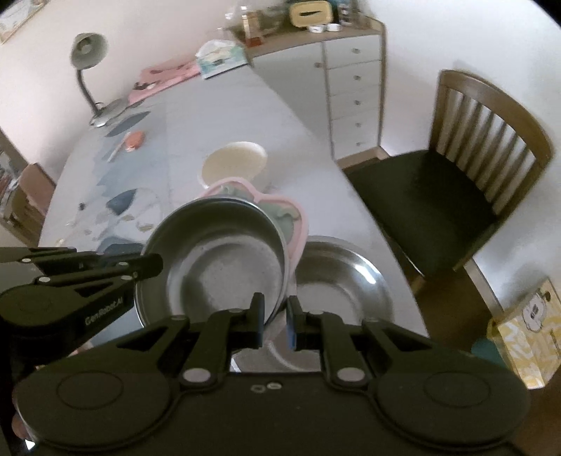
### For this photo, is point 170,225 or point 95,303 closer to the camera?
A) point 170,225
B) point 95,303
B

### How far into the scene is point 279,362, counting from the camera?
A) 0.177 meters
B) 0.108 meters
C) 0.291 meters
C

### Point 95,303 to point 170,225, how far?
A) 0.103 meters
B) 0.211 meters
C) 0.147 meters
A

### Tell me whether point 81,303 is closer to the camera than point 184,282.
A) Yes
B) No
A

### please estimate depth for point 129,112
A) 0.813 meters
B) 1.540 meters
A

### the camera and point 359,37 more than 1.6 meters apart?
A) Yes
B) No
B

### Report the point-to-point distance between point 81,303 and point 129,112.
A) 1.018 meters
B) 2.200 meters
A

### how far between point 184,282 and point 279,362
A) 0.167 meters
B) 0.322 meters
A

